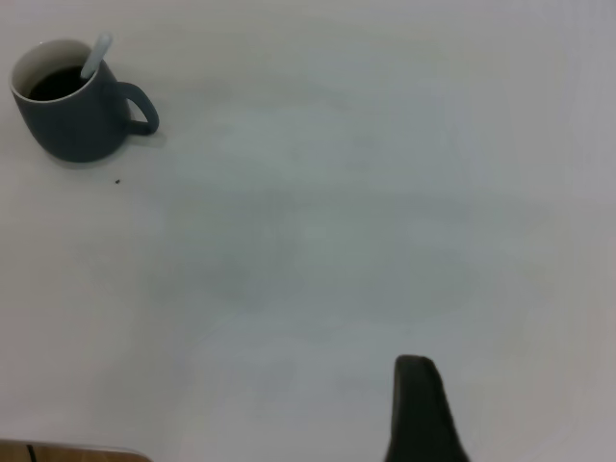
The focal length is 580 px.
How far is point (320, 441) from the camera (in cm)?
44.6
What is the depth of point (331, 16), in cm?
68.4
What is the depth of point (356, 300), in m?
0.50
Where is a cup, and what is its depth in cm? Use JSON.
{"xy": [82, 119], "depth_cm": 53.9}
